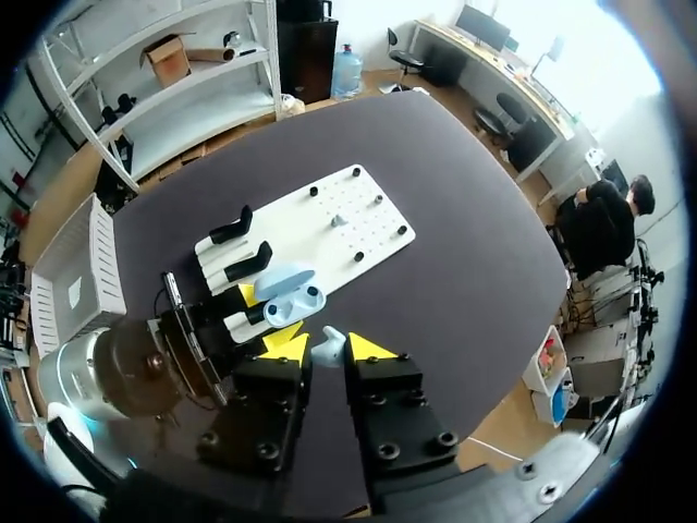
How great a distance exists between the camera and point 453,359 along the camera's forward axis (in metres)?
0.283

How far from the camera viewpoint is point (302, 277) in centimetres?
16.5

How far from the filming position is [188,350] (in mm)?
144

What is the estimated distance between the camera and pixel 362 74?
173.6cm

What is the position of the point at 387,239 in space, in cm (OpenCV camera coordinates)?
(7.6, -2.2, 32.9)

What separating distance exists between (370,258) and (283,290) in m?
0.175

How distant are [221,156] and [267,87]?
1462 millimetres

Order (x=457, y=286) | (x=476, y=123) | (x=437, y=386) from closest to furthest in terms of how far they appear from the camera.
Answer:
1. (x=437, y=386)
2. (x=457, y=286)
3. (x=476, y=123)

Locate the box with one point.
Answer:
(75, 274)

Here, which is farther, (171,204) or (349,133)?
(349,133)

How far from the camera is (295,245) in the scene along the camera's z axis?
312 millimetres

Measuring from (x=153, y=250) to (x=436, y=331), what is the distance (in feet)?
1.518

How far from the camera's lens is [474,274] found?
332 mm

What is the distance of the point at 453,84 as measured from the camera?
1.864 m

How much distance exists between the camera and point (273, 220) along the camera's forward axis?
32.2 centimetres

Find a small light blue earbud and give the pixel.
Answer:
(328, 343)

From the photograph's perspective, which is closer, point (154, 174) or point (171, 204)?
point (171, 204)

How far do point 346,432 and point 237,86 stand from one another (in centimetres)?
205.2

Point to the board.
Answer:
(339, 213)

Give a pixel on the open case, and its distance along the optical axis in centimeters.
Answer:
[289,295], 16.9 centimeters

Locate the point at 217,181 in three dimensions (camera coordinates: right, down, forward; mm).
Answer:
(-202, -125, 346)
